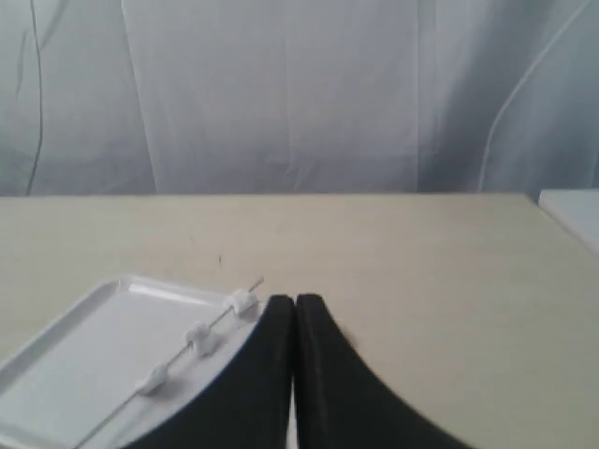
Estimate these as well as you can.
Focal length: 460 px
the spot at [375, 257] or the spot at [489, 205] farther away:
The spot at [489, 205]
the spot at [51, 152] or the spot at [400, 262] farther away:
The spot at [51, 152]
the spot at [34, 157] or the spot at [318, 362] farther away:
The spot at [34, 157]
viewer distance to the spot at [432, 68]:
74cm
the spot at [51, 152]–the spot at [432, 68] distance:
68cm
Euclidean distance the spot at [34, 157] to the spot at [318, 362]:
92cm
